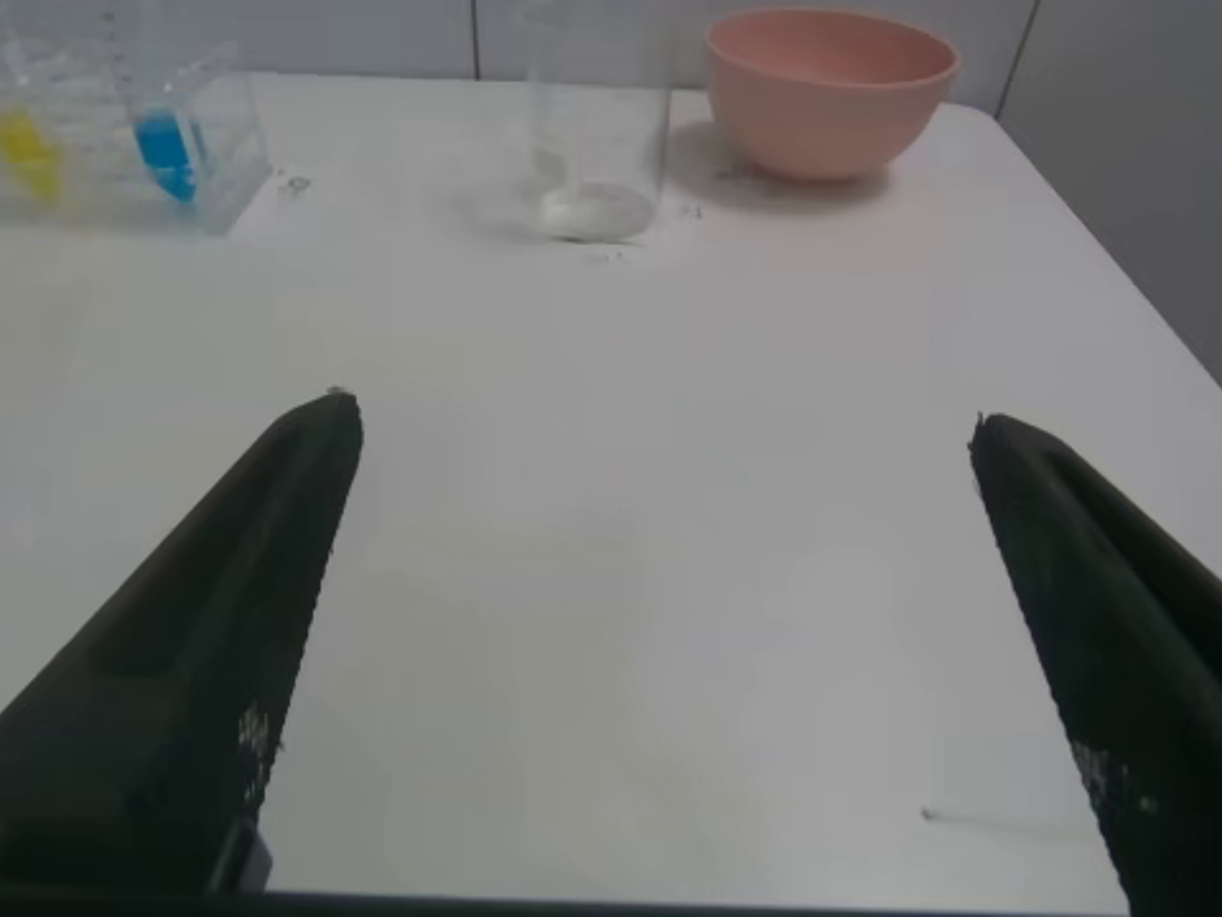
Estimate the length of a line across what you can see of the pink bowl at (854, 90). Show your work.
True span ≈ 12.8 cm
Opposite edges: (711, 95), (945, 95)
Span in pixels = 945 - 711 = 234 px
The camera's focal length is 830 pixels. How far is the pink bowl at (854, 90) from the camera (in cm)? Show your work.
Depth = focal length * true span / span in pixels = 830 * 12.8 / 234 = 45.4 cm
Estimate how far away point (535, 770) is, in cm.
22.7
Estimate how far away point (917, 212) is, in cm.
48.5
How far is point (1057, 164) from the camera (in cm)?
65.5
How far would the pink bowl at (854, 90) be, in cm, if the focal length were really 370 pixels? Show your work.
Depth = focal length * true span / span in pixels = 370 * 12.8 / 234 = 20.2 cm
